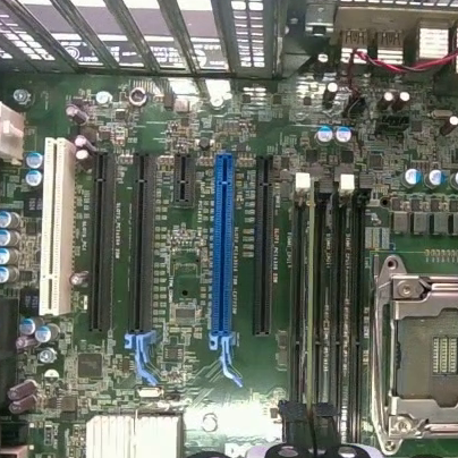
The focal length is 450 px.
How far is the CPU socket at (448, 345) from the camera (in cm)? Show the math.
Actual span ≈ 8.3 cm
Endpoints: (448, 276), (448, 437)
Span in pixels = 437 - 276 = 161 px
Depth = focal length · actual span / span in pixels = 450 · 8.3 / 161 = 23.2 cm
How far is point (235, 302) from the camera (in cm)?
23.1
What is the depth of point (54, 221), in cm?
21.6
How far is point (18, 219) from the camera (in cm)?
22.5
